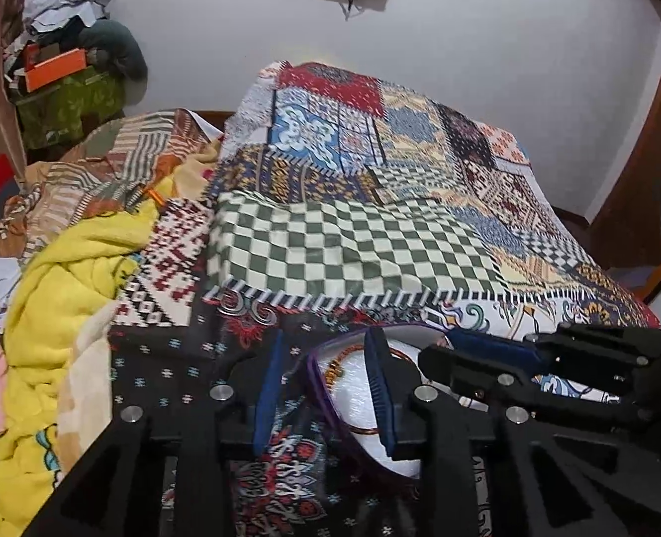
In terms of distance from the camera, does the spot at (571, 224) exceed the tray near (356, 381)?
Yes
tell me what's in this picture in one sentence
black gripper jaws are reaching toward a purple-rimmed container with a ring-shaped beaded item in it, on a bed covered with a patchwork-style cloth.
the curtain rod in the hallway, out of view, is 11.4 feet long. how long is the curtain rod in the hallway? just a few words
11.4 feet
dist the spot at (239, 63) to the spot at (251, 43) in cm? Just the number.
11.6
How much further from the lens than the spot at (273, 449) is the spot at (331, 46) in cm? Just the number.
95.1
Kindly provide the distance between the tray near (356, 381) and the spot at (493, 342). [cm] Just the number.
7.7
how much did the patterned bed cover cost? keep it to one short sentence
i can't tell its price from the photo.
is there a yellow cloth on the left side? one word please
yes
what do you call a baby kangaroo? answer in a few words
a joey
